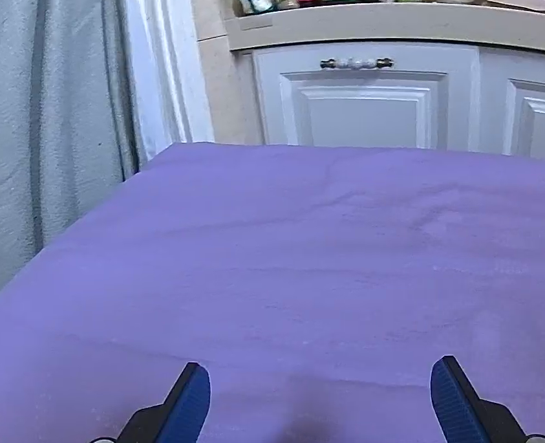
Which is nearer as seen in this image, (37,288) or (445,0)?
(37,288)

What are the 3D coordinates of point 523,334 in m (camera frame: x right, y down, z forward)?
(0.132, 0.057, 0.173)

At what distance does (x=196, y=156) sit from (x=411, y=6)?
39.6cm

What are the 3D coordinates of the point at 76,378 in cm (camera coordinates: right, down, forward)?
(-11.6, 8.6, 19.7)

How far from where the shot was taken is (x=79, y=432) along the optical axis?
164 mm

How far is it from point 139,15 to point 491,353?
21.61 inches

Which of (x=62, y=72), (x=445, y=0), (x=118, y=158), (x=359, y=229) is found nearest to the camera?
(x=359, y=229)

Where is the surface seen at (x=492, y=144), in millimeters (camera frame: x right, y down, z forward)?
(366, -140, 589)

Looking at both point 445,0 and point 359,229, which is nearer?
point 359,229

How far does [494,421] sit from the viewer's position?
0.072m

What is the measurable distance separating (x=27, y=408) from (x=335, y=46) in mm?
633

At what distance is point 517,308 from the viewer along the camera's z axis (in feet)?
0.624

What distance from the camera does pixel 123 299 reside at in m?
0.255

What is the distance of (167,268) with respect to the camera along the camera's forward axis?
278mm

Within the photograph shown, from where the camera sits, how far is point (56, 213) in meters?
0.387

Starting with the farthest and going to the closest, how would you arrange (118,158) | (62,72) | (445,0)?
(445,0) → (118,158) → (62,72)

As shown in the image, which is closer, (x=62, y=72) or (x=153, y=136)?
(x=62, y=72)

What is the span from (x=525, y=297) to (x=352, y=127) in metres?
0.519

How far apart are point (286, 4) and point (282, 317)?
1.955 feet

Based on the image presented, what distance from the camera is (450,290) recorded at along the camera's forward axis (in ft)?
0.700

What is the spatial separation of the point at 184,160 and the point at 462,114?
1.446ft

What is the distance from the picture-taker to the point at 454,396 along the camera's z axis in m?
0.088

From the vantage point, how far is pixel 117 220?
0.359m
